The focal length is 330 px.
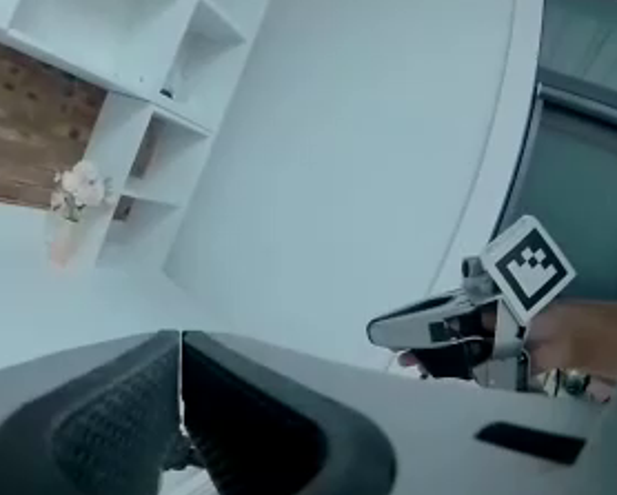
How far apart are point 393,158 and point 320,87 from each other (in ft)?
1.23

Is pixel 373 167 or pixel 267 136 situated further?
pixel 267 136

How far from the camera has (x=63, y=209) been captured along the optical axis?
0.68 meters

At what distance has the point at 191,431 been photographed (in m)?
0.11

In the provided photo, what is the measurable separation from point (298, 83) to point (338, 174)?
394 mm

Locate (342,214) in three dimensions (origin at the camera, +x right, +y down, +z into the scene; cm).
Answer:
(11.5, -10.8, 116.5)

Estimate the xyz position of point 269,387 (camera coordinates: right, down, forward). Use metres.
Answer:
(-0.008, 0.034, 0.084)

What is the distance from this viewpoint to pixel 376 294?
1.14 metres

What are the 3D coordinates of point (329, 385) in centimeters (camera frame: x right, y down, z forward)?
(0.6, 3.5, 8.9)

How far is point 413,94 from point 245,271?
854 mm

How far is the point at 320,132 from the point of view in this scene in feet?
3.89

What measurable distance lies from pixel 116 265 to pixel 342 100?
3.120ft

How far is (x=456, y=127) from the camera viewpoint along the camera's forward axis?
105.8cm

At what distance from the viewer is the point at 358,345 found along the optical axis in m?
1.15

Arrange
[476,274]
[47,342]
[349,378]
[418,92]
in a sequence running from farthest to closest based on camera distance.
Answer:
[418,92] → [47,342] → [476,274] → [349,378]

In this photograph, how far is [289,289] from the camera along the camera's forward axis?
1.22 meters

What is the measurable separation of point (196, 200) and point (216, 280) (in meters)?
0.35

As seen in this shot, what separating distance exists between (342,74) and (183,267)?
39.24 inches

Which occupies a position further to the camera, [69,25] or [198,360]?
[69,25]

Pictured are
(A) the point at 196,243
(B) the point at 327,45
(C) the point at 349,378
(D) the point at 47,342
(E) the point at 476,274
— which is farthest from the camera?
(A) the point at 196,243

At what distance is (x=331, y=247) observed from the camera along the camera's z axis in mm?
1176

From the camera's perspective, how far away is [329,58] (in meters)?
1.17

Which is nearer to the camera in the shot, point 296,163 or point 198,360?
point 198,360
